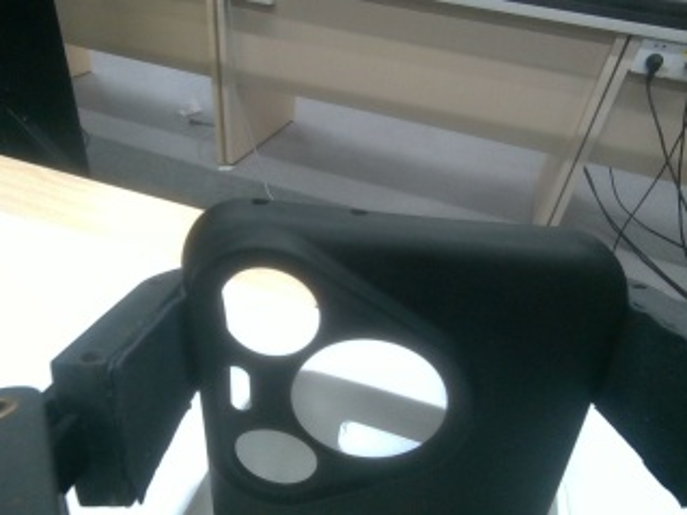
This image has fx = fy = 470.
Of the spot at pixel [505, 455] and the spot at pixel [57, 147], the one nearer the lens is the spot at pixel [505, 455].
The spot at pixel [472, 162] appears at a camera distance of 2.0 meters.
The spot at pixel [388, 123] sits 2.3 meters from the camera.
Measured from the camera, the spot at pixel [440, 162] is 2.0 meters away.
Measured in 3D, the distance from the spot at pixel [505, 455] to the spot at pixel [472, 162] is 2.1 meters.
